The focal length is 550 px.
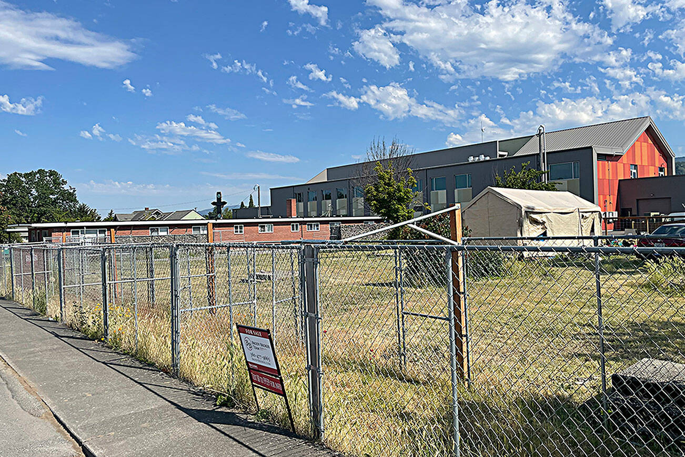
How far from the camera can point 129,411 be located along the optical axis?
248 inches

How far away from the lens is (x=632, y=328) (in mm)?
9672

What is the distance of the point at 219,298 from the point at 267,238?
32.9 meters

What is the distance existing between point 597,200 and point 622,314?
33.6 metres

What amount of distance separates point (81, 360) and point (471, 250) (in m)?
7.35

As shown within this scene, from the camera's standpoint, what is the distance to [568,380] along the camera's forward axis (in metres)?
6.82

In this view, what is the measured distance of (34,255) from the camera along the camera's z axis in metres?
16.1

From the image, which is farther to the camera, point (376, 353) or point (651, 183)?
point (651, 183)

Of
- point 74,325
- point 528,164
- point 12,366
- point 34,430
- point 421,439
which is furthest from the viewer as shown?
point 528,164

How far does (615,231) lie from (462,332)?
126ft

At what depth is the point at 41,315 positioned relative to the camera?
13719 millimetres

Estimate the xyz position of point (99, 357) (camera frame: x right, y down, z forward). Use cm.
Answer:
(-394, 209, 893)

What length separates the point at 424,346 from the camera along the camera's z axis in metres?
8.71

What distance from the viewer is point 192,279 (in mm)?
18250

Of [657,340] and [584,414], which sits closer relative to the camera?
[584,414]

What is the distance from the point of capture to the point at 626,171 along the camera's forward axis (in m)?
45.4

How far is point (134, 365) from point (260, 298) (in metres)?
6.39

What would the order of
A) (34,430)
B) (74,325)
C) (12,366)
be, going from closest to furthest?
(34,430)
(12,366)
(74,325)

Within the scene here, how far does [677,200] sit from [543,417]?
42.5 meters

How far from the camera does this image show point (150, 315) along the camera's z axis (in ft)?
36.1

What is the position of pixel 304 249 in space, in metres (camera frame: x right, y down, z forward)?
(-0.37, 0.21, 5.36)

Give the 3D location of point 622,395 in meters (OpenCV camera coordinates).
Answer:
(2.60, 1.55, 5.12)

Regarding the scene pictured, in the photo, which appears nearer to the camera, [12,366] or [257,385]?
[257,385]
